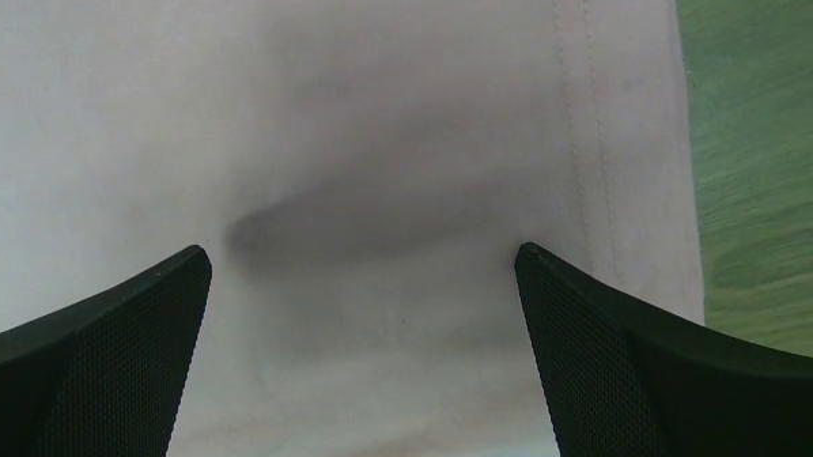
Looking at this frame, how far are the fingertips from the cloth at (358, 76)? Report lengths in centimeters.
approximately 5.0 centimetres
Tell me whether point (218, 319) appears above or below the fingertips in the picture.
below
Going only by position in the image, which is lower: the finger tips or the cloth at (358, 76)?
the finger tips
